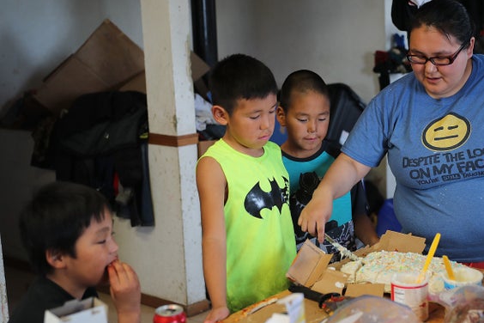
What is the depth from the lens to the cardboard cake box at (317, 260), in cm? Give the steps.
Edges: (298, 252), (422, 252)
Actual size across the line of sight ≈ 33.9 cm
Size in pixels = 422 − 298 = 124 px
Focal length ≈ 630 px
Distance = focal length × actual size / size in pixels = 630 × 33.9 / 124 = 172.2 cm
